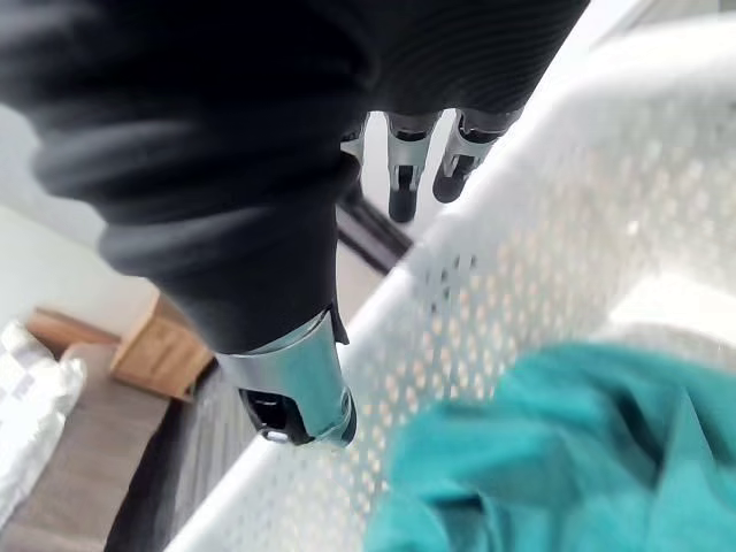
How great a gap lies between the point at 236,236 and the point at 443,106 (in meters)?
0.060

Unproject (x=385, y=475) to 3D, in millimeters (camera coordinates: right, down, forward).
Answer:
(15, 103, 193)

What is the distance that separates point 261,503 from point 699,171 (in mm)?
246

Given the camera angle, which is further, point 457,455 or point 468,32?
point 457,455

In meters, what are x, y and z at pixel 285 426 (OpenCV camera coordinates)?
(-0.017, 0.031, 0.079)

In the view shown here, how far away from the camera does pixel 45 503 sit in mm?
1181

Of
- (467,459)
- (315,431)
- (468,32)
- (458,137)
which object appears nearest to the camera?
(468,32)

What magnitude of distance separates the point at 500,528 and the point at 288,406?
14.0cm

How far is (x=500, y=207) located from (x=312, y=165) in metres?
0.154

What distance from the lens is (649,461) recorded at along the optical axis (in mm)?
149

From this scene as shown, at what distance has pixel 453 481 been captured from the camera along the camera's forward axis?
172 mm

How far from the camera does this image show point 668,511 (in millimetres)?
130

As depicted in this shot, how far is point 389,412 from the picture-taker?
0.192 m

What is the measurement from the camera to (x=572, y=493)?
0.152m

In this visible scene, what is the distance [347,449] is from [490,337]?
0.104 metres

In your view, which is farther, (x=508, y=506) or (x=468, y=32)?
(x=508, y=506)

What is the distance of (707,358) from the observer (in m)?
0.157

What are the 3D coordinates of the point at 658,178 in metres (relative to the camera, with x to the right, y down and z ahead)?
(0.146, -0.054, 0.168)

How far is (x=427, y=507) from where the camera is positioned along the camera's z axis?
17.6 cm

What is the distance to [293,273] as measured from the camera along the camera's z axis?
6.3 centimetres

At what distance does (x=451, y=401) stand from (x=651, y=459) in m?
0.091

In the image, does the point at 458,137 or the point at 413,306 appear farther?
the point at 413,306

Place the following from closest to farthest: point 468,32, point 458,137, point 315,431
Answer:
point 468,32, point 315,431, point 458,137
